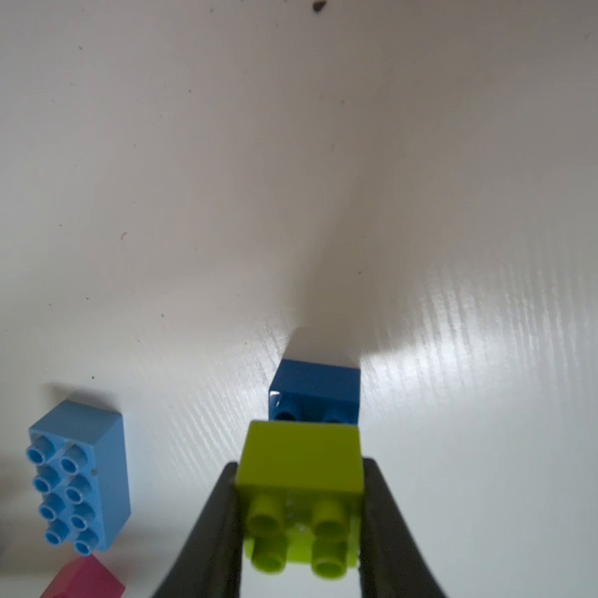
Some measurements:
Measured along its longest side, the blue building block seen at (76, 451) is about 7.4 cm.
